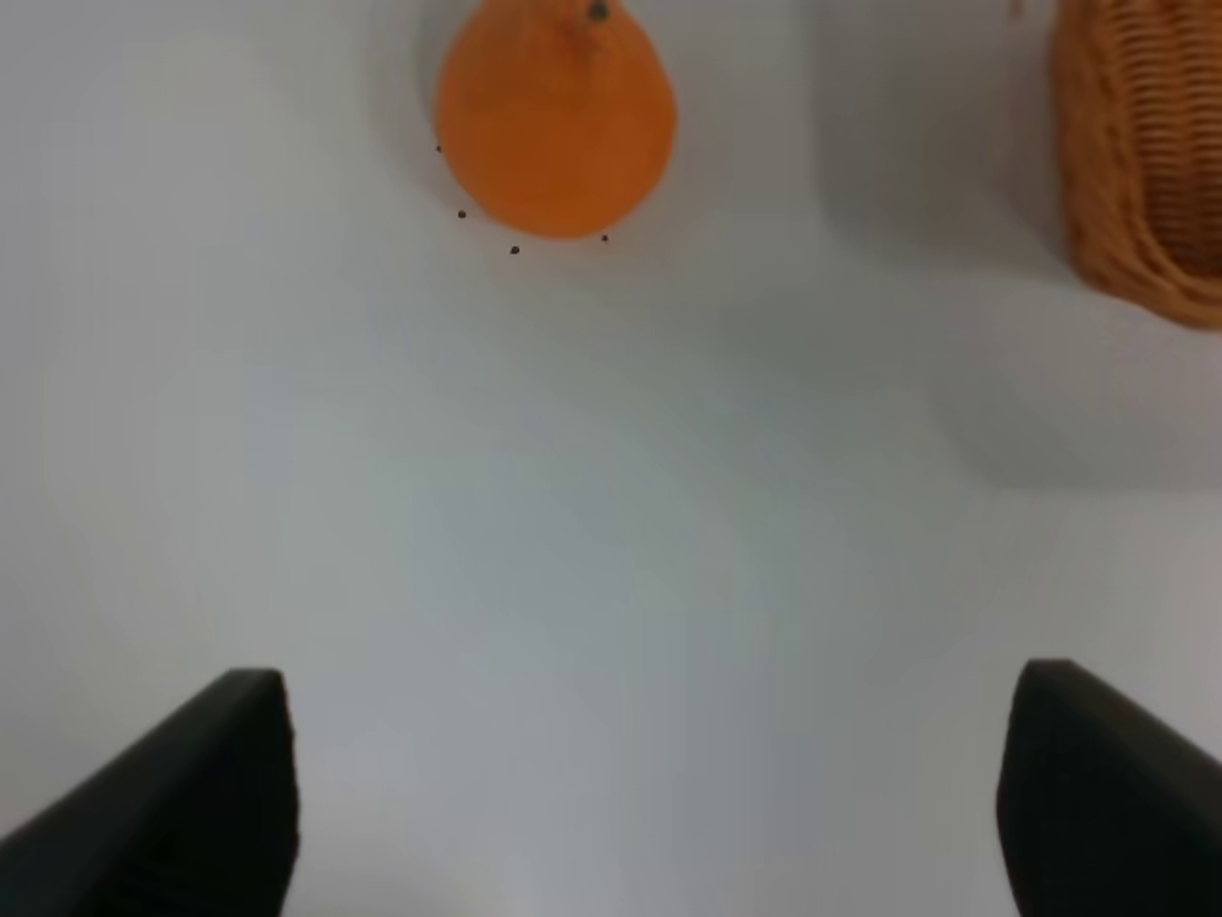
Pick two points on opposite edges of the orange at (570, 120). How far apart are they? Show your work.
True span ≈ 8.9 cm
Opposite edges: (434, 120), (676, 120)
Span in pixels = 676 - 434 = 242 px
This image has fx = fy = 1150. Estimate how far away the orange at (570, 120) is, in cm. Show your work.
Distance = focal length · true span / span in pixels = 1150 · 8.9 / 242 = 42.3 cm
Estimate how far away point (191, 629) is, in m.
0.40
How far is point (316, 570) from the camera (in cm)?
40.9
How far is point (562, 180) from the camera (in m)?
0.41
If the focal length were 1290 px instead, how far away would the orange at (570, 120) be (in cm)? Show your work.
Distance = focal length · true span / span in pixels = 1290 · 8.9 / 242 = 47.4 cm
